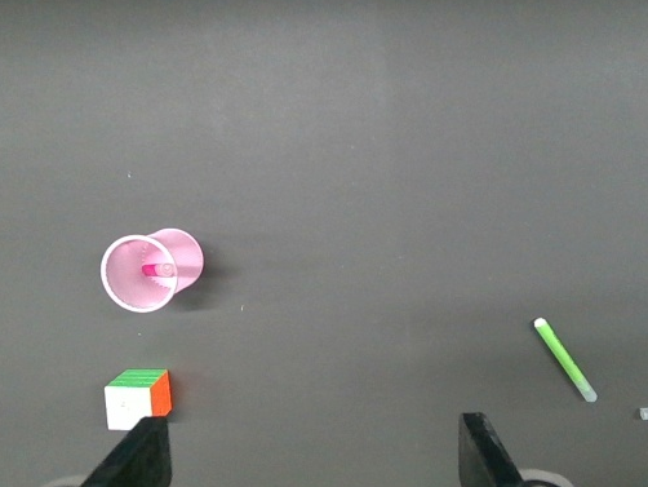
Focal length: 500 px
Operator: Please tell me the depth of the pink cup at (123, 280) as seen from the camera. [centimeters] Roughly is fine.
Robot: 61 cm
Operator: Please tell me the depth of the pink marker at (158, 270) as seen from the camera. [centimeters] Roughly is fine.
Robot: 65 cm
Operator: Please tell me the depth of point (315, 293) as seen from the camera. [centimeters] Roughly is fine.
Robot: 66 cm
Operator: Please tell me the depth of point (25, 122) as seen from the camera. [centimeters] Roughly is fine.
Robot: 67 cm
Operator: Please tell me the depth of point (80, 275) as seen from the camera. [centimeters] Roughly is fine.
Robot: 69 cm
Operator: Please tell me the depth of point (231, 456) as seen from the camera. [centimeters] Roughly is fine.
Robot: 70 cm
